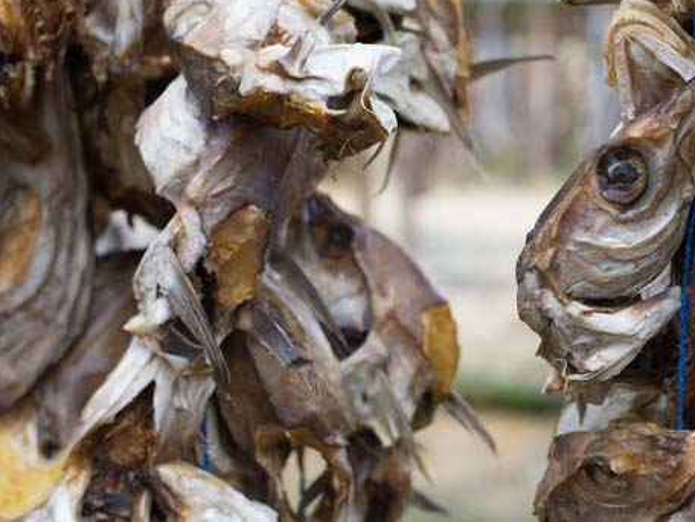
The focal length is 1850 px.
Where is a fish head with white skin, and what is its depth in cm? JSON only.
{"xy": [614, 244], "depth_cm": 110.2}
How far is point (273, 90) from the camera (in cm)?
114.7
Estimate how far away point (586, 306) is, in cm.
111.8
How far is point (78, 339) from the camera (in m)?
1.373
